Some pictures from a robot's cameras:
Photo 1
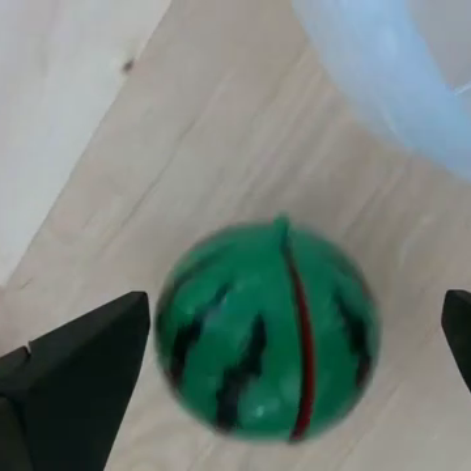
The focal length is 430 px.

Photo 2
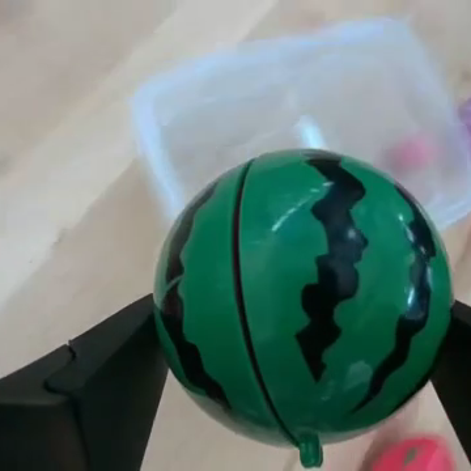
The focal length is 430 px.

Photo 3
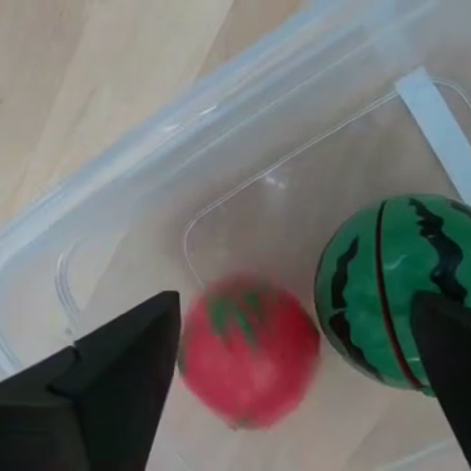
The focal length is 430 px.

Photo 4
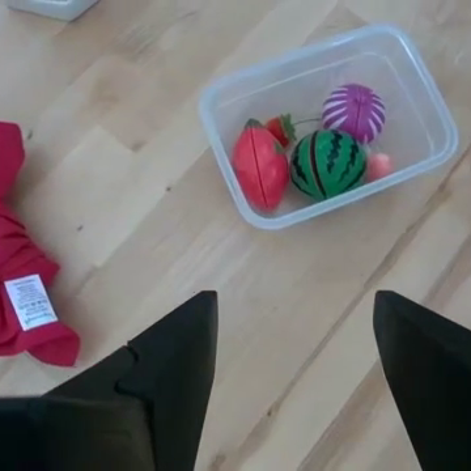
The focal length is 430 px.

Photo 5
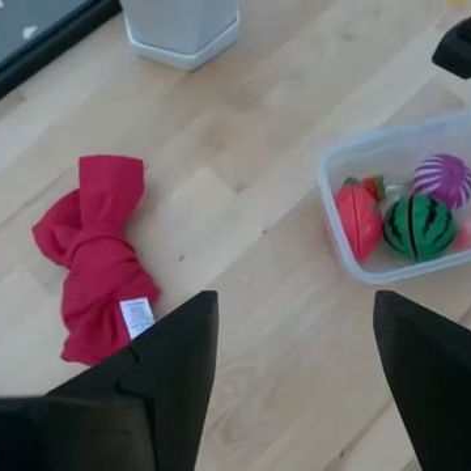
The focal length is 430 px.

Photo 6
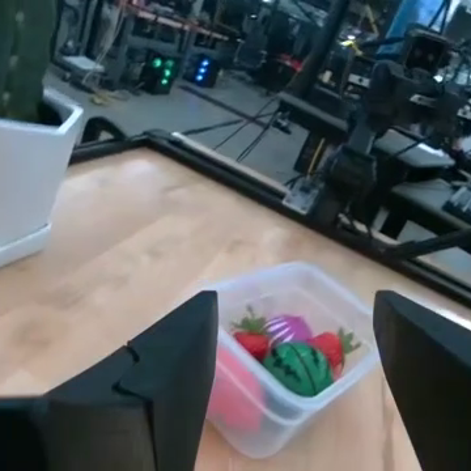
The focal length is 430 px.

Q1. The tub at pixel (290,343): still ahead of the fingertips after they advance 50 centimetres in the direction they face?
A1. Nope

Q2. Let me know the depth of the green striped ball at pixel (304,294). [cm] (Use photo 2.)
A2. The z-distance from the camera to the green striped ball at pixel (304,294) is 7.3 centimetres.

